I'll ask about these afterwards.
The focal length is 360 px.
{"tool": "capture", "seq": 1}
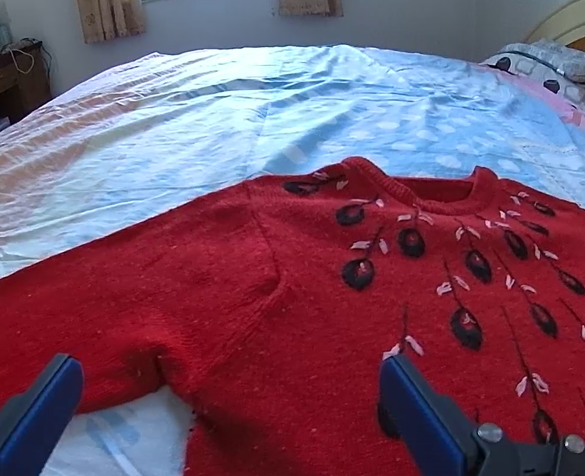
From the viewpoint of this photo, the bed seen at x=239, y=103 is 52.4cm away.
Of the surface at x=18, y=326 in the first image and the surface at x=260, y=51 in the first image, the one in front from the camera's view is the surface at x=18, y=326 in the first image.
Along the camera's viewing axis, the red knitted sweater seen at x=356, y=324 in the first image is 18.5cm out.
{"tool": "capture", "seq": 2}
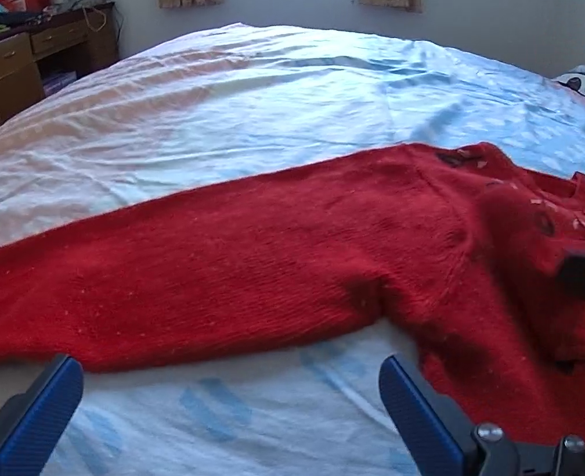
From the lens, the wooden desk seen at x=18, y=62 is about 111.5cm away.
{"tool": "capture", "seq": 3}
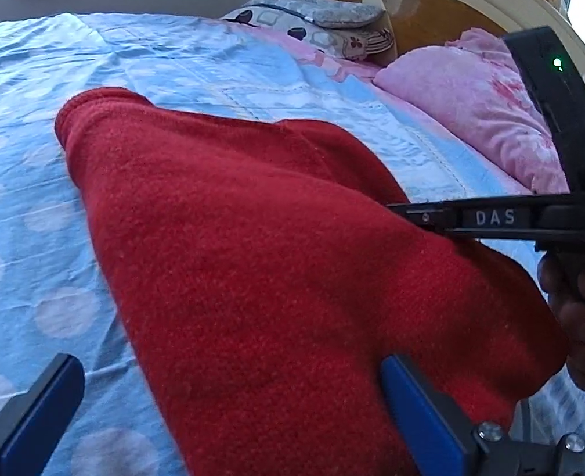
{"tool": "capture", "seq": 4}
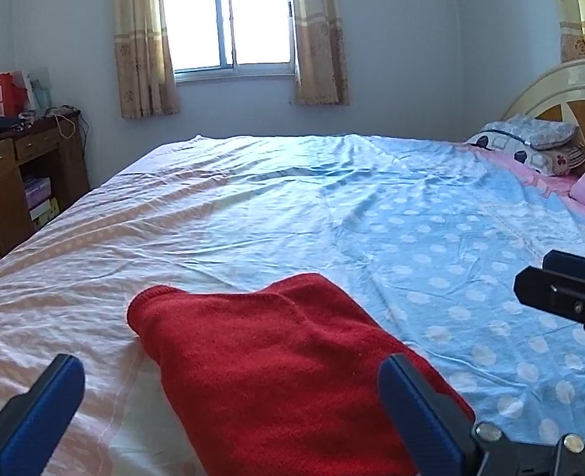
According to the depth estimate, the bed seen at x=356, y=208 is 70.0cm from the camera.
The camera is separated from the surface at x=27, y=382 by 24.2cm.
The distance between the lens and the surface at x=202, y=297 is 33.3cm.
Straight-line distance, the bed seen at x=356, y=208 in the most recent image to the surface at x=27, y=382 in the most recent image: 62.1cm.
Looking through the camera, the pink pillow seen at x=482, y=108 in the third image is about 63.5cm away.
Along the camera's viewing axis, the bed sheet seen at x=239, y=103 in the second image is 41.1cm out.
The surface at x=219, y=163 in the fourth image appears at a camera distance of 107.2cm.
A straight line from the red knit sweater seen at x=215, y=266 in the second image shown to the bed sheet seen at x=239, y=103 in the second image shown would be 29.0cm long.
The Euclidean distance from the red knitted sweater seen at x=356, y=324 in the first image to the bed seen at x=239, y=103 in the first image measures 44.0cm.
